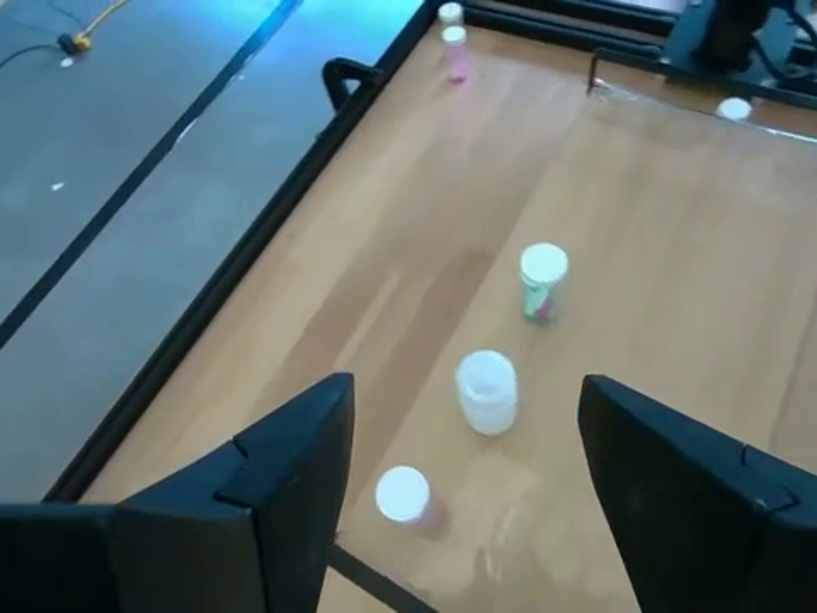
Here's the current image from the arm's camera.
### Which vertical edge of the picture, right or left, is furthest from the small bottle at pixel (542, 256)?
Left.

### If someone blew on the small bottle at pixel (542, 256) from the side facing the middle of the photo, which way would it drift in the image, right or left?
Right.

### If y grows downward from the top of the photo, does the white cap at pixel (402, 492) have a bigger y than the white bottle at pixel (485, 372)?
Yes.

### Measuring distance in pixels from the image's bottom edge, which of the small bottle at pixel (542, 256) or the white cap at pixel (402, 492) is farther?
The small bottle.

